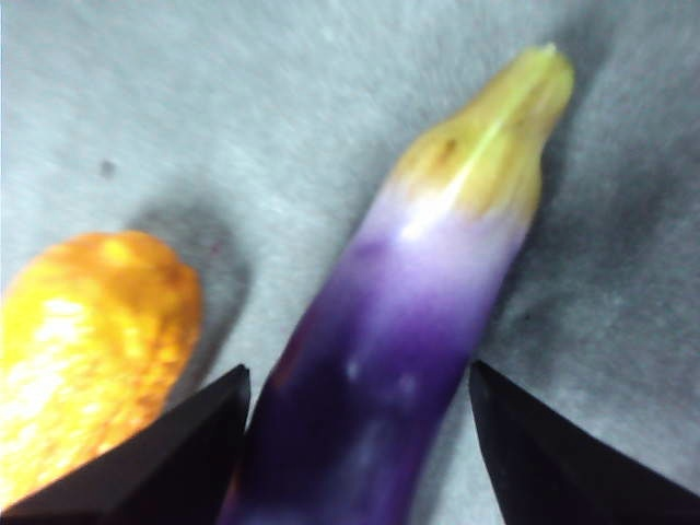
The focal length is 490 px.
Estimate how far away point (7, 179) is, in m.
0.164
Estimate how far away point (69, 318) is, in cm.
11.7
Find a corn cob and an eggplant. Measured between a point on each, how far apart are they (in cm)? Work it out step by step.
Corn cob: at (89, 362), depth ≈ 12.0 cm
Eggplant: at (383, 373), depth ≈ 9.5 cm
Gap in the image plane ≈ 7.0 cm
Depth gap = 12.0 - 9.5 = 2.5 cm
Total distance = √(gap in the image plane² + depth gap²) = √(7.0² + 2.5²) = 7.4 cm
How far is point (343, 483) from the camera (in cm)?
9.2
